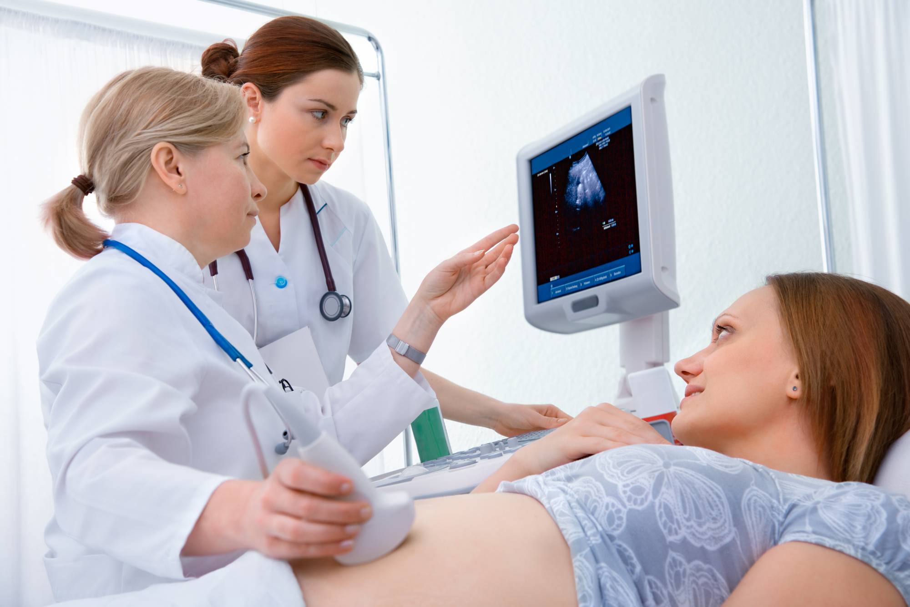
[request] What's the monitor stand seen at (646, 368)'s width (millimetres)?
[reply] About 71 mm across.
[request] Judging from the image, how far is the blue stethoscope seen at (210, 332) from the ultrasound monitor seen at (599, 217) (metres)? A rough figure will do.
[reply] Roughly 0.72 m in a straight line.
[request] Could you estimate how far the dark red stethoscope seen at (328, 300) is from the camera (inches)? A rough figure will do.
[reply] That's 77 in.
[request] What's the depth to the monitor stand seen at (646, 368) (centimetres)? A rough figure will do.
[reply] Roughly 195 cm.
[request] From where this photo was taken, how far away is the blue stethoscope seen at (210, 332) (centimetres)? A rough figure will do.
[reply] Approximately 147 cm.
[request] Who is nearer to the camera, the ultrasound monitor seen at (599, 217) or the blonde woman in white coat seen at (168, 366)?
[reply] The blonde woman in white coat is closer to the camera.
